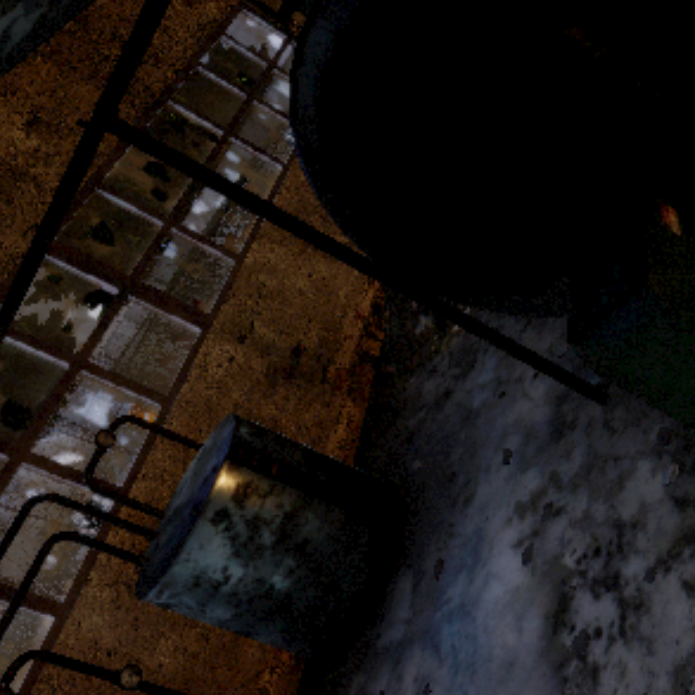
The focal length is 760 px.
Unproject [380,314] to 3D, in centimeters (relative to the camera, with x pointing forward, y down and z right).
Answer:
(1334, -63, 63)

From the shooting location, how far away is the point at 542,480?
684cm

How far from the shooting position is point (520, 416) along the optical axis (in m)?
7.69

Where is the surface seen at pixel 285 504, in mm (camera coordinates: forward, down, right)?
(8486, 1522, -542)

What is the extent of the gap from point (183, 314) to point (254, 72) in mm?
18376

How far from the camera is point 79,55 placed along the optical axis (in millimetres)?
13036

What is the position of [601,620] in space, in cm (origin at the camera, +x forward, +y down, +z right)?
(542, 186, 179)

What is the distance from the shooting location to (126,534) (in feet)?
31.8

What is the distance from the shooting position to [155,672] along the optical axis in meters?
9.15

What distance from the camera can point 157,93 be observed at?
13.5 meters

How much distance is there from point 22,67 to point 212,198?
1456cm

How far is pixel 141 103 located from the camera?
13159 mm

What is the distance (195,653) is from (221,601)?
4.20ft

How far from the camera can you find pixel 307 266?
1308 centimetres

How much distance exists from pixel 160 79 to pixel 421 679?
421 inches

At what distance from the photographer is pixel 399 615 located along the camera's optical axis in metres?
8.21
